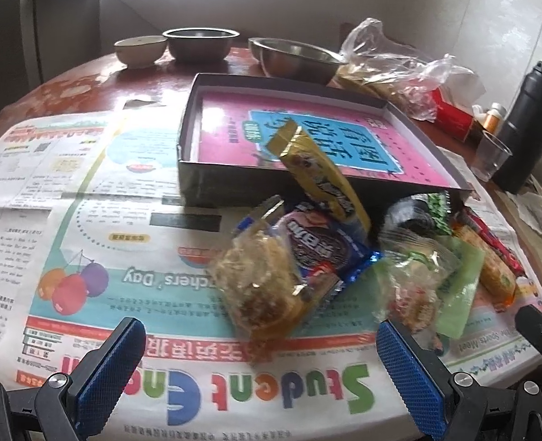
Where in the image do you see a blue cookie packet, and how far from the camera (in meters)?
(320, 243), 0.178 meters

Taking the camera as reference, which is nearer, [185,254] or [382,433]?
[382,433]

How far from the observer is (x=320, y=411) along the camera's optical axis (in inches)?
4.86

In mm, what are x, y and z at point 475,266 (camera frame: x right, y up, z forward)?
(168, -34, 180)

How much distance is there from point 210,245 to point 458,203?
0.258 metres

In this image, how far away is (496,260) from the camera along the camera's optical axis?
0.675 ft

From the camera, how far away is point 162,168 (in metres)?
0.240

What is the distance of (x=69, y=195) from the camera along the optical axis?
7.68 inches

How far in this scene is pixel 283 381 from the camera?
0.133 m

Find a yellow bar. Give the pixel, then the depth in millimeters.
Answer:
(315, 171), 172 millimeters

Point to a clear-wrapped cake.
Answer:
(261, 288)

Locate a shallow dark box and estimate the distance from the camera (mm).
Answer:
(198,184), 196 mm

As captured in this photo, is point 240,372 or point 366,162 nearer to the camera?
point 240,372

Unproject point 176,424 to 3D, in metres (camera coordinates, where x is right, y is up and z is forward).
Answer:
(-0.047, -0.101, 0.105)

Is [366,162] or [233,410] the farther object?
[366,162]

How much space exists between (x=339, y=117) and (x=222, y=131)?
0.601 ft

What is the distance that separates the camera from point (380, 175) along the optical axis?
280 mm

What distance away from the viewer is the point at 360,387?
136 millimetres

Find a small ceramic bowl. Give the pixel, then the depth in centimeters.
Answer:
[139,49], 41.6 centimeters

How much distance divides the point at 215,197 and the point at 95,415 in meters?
0.171

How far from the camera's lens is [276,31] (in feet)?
3.865

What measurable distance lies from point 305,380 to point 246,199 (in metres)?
0.136
